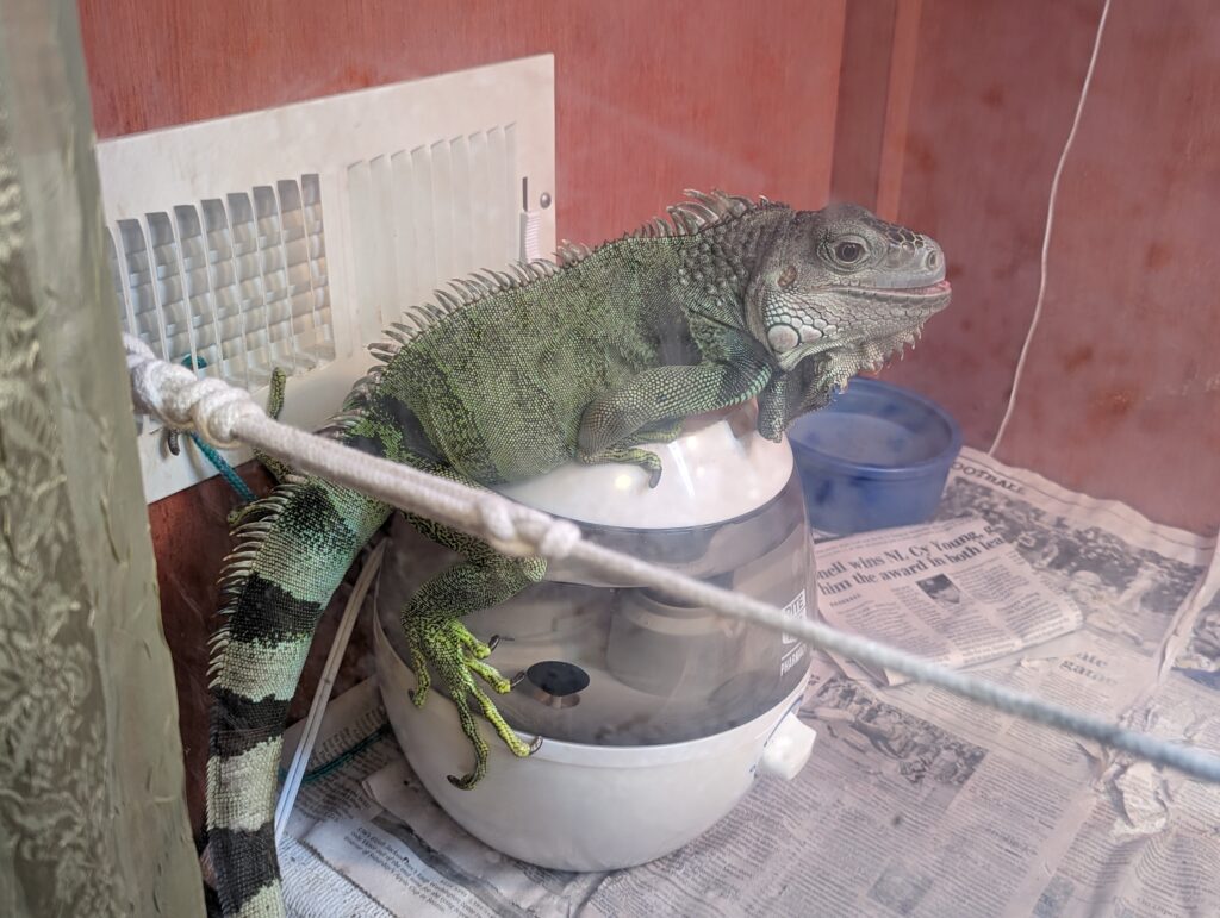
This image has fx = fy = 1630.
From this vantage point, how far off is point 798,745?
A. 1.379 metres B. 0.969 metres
B
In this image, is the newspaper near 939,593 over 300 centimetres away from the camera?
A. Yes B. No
B
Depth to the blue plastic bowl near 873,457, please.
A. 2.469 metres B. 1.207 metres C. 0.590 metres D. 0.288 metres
B
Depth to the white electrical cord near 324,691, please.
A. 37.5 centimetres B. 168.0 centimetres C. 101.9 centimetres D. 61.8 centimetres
C
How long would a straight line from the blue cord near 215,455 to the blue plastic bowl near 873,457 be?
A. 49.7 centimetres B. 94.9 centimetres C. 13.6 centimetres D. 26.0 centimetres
A
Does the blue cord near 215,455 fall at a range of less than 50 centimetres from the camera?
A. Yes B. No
B
